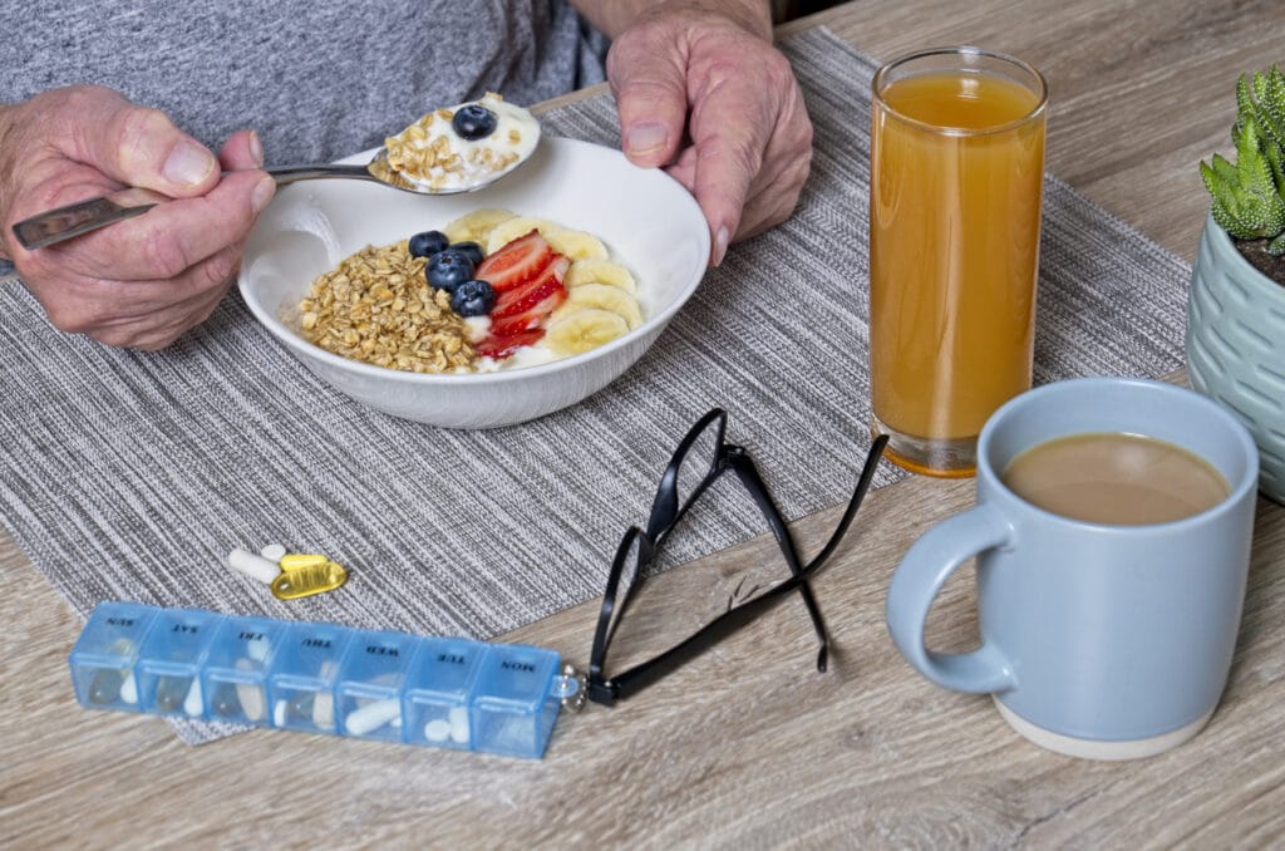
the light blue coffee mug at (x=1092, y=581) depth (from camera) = 25.1 inches
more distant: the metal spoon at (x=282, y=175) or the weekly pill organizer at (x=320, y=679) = The metal spoon
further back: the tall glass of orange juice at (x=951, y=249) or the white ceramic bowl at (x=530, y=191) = The white ceramic bowl
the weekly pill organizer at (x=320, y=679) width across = 1.2 inches
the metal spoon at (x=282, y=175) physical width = 1.4 inches
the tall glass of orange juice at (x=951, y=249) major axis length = 5.4 inches
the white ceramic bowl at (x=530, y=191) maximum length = 6.8 inches
